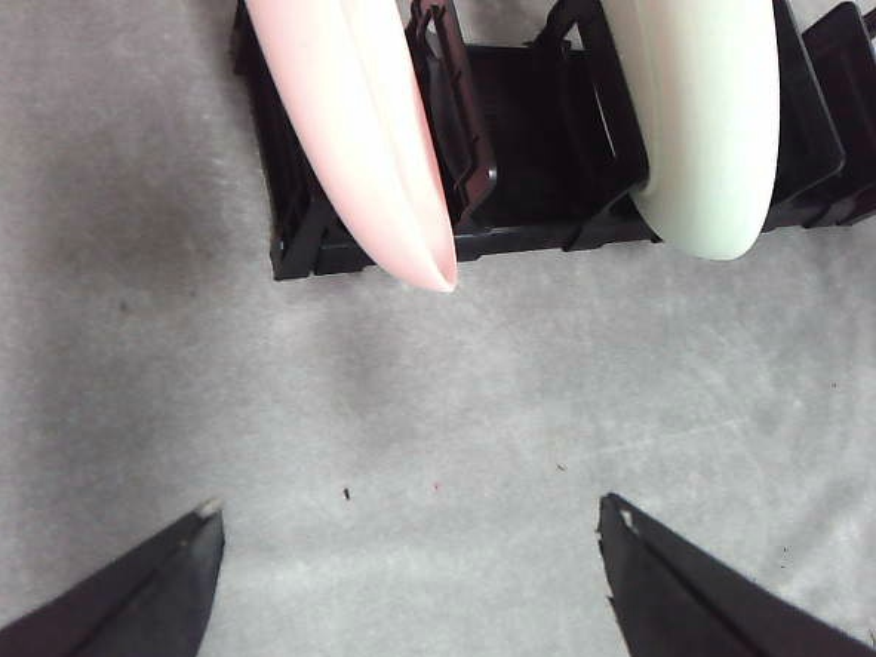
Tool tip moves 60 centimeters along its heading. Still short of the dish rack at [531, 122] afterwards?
No
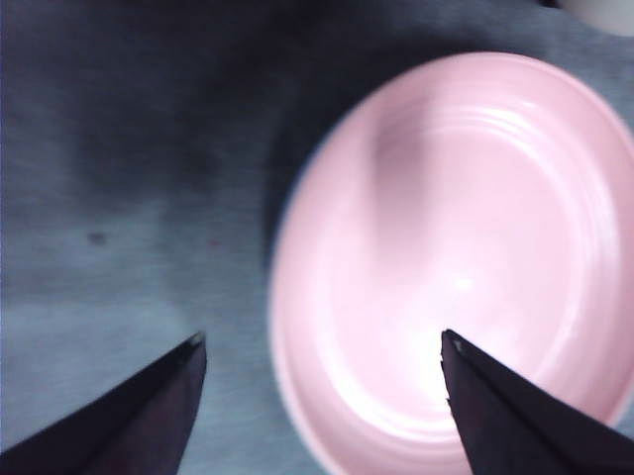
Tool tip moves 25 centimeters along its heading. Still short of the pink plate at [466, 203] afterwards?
No
